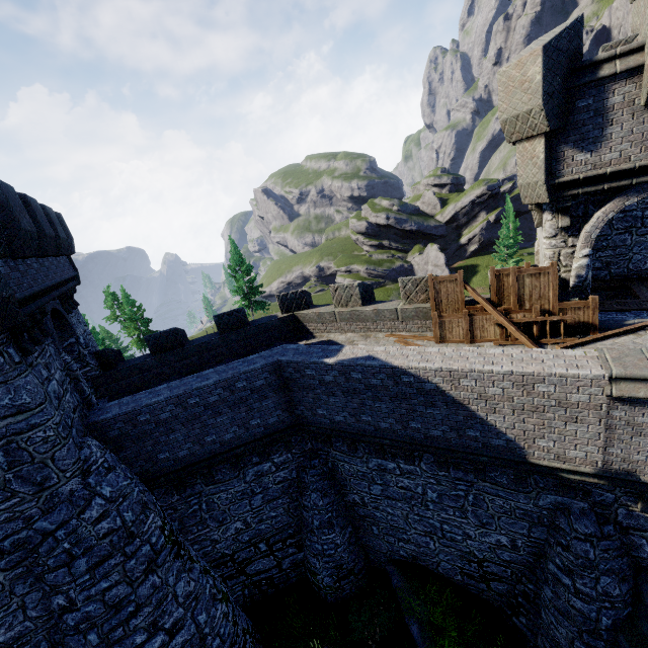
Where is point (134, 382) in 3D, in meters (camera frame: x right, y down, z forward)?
(-7.91, 2.43, 13.51)

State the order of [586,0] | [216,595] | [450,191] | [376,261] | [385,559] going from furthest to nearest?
[586,0] > [450,191] > [376,261] > [385,559] > [216,595]

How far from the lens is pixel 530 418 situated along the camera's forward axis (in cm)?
739

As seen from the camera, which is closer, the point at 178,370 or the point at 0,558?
the point at 0,558

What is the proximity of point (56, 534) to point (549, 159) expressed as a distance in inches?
604

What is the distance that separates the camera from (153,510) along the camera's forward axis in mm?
9320

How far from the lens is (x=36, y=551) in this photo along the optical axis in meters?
7.59

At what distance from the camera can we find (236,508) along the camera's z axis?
1234cm

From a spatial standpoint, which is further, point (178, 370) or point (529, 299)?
point (178, 370)

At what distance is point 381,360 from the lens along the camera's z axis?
8.80 metres

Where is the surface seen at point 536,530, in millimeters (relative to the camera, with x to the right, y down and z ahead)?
(6015, 5843, 9188)

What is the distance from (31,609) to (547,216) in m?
17.0

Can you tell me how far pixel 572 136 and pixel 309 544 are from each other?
15758mm

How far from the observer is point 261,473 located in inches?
480

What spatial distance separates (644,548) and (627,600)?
4.69 feet

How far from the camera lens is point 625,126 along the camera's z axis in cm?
770

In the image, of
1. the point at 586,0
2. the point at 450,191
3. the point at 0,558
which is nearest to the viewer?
the point at 0,558

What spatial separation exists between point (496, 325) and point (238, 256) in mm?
39080

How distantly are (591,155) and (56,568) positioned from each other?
16.6 metres

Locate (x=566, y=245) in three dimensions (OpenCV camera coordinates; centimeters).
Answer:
(717, -232, 958)

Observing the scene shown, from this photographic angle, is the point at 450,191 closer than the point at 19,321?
No

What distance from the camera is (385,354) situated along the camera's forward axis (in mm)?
9062

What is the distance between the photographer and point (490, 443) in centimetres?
815
